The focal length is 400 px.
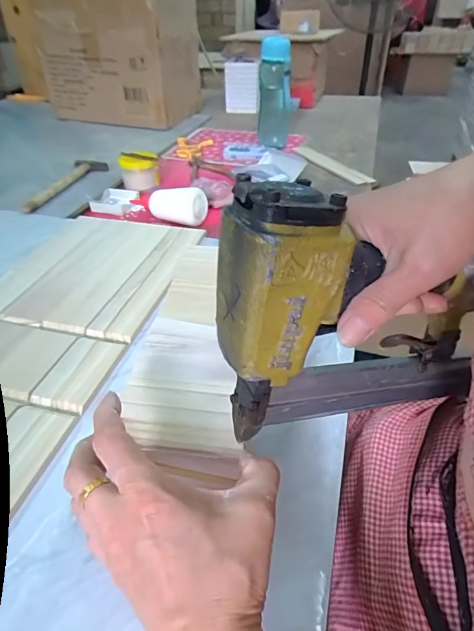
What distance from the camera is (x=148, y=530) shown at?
21.0cm

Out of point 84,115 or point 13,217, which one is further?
point 84,115

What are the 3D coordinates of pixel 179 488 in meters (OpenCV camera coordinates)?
(-0.033, 0.097, 0.227)

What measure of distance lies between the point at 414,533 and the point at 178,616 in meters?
0.178

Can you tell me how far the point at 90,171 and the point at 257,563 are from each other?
0.858 meters

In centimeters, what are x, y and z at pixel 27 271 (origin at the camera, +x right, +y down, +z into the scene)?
(-29.0, -6.1, 55.8)

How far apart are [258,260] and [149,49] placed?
1.077 m

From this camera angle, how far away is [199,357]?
344mm

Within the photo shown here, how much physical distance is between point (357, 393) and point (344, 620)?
18.6 cm

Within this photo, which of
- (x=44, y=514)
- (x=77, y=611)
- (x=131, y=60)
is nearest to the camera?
(x=77, y=611)

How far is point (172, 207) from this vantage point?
0.701 meters

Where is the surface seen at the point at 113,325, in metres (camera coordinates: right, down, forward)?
(-0.142, 0.012, 0.463)

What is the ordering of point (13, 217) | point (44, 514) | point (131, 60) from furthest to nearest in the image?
point (131, 60) > point (13, 217) > point (44, 514)

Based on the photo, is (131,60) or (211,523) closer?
(211,523)

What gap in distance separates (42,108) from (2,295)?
1208 millimetres

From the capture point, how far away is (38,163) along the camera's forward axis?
37.42 inches

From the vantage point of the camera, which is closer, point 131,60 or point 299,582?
point 299,582

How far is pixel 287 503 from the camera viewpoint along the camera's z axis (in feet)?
1.018

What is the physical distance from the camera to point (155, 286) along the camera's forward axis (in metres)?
0.523

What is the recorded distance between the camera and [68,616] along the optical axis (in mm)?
255

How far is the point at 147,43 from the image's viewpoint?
100.7 centimetres

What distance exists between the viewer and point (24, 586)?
267mm

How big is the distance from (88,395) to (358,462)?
26.2 cm
